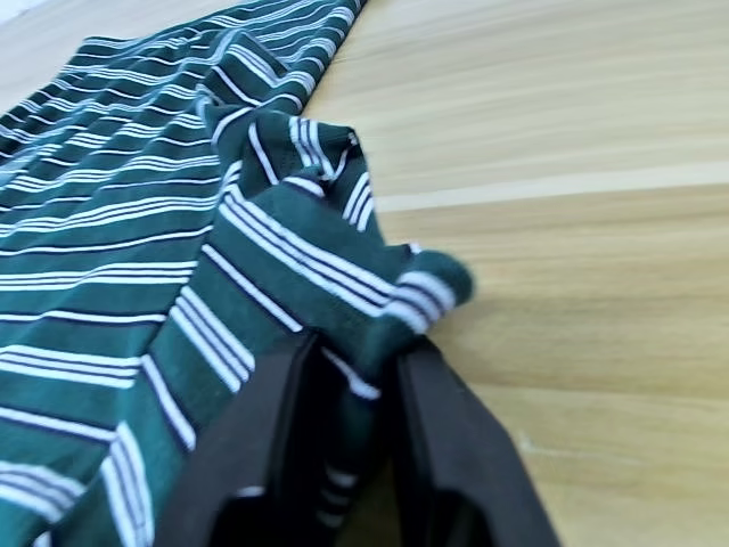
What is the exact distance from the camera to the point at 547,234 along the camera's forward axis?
0.11 metres

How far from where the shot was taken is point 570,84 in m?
0.14

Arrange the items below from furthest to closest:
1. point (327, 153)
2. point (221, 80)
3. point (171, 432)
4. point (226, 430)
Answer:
point (221, 80) → point (327, 153) → point (171, 432) → point (226, 430)

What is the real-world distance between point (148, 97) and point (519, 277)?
10.62 inches

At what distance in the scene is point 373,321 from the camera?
0.08m

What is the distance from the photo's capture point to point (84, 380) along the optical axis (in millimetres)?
110

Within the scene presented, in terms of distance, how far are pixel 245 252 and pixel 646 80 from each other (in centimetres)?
15.7

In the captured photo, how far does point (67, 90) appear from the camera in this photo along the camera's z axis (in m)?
0.28

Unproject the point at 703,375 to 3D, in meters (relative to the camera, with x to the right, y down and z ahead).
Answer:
(0.078, 0.019, 0.078)

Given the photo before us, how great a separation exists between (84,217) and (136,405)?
0.371 feet

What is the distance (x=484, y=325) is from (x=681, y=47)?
0.462ft

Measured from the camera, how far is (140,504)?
84 millimetres

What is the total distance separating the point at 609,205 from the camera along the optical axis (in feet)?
0.35

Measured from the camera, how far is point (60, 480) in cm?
9.4

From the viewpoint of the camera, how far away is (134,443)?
93 millimetres

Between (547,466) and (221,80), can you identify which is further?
(221,80)

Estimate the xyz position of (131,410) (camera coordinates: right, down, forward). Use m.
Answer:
(-0.066, 0.033, 0.099)

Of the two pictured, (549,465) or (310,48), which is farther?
(310,48)

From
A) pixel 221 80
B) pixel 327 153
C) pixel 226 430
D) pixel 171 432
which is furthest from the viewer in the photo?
pixel 221 80

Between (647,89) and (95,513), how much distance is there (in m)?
0.22

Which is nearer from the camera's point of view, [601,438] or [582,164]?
[601,438]

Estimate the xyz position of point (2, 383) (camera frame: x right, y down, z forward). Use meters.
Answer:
(-0.123, 0.031, 0.116)

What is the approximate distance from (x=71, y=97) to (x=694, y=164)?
39.0 cm
